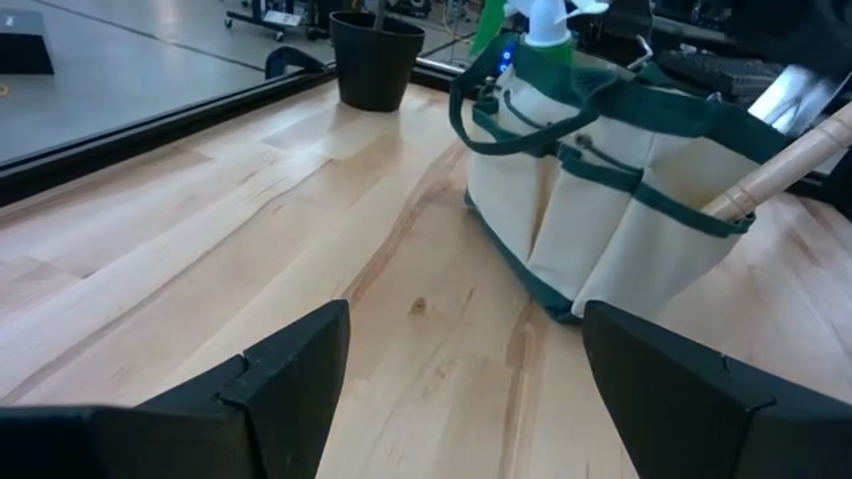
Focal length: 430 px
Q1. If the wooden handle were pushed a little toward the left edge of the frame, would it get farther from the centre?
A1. no

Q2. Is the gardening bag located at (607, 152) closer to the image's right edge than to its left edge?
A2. yes

